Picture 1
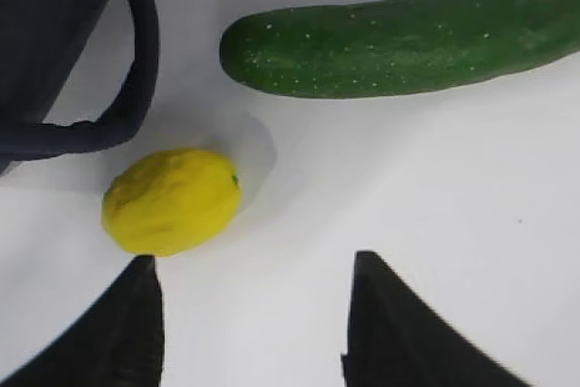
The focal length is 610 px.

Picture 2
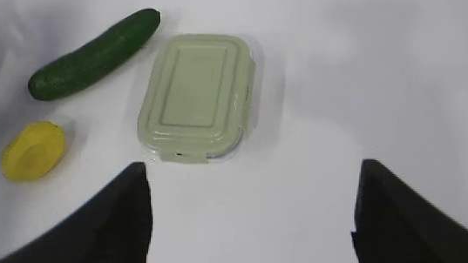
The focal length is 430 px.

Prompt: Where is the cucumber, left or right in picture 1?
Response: right

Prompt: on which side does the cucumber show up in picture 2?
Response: left

